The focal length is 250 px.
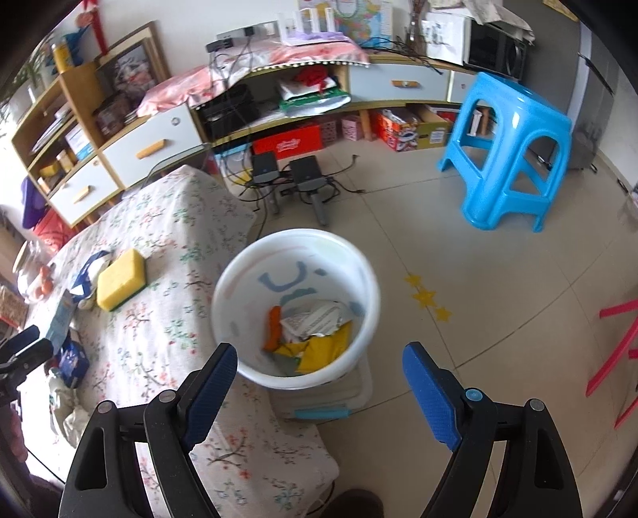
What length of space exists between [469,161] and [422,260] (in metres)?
0.39

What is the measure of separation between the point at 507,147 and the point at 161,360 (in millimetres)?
841

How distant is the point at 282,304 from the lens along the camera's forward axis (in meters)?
0.42

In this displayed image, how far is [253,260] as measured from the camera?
30.9cm

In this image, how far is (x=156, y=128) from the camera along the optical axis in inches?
22.27

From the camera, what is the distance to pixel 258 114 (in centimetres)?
71.6

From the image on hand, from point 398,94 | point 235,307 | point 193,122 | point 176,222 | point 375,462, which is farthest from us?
point 398,94

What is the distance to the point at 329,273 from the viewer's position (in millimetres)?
357

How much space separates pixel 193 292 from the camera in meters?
0.27

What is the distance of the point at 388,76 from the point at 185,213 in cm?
86.6

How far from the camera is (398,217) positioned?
708mm

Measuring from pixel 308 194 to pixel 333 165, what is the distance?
27.5 centimetres

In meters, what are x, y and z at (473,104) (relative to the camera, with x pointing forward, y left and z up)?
(0.521, -0.496, 0.571)

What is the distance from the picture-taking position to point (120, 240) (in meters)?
0.34

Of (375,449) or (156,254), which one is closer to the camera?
(156,254)

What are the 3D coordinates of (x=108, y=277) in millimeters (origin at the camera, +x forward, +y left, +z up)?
(255, 303, 4)

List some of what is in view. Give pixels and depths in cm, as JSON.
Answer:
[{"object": "blue plastic stool", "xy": [510, 152], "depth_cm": 44.0}, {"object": "white bin", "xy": [295, 307], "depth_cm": 43.9}]

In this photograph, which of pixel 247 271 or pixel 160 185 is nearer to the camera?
pixel 247 271
